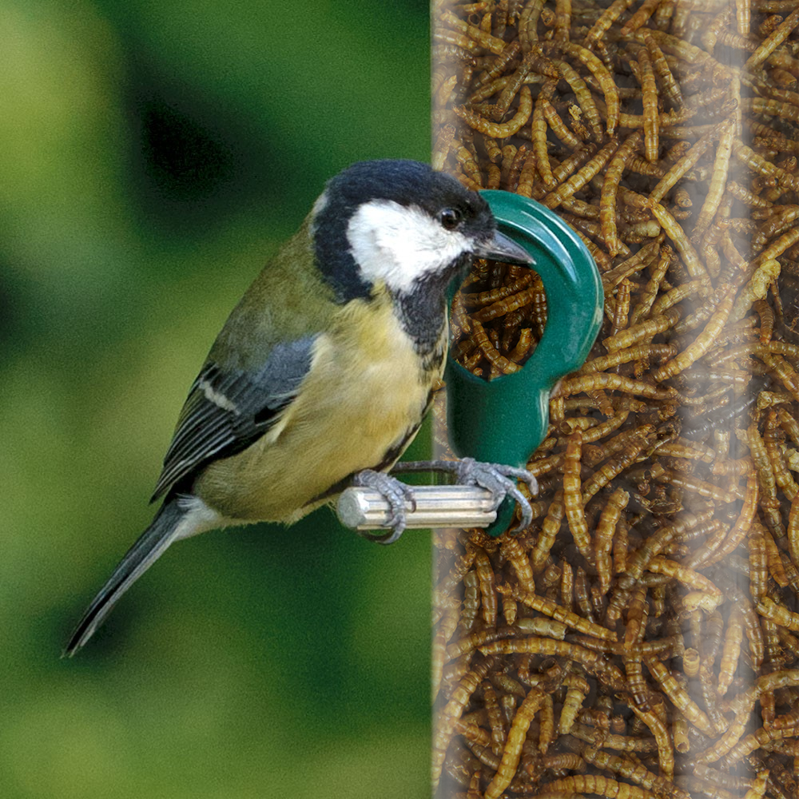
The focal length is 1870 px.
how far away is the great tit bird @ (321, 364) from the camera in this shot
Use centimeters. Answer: 39.3 centimeters
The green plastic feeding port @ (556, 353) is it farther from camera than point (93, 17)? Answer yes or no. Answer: no
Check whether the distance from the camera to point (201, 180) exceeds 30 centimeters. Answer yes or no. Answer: yes
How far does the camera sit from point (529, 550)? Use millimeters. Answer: 382 millimeters
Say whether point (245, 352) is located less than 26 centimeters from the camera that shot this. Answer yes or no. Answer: no
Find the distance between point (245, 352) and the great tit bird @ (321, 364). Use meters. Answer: 0.025 meters
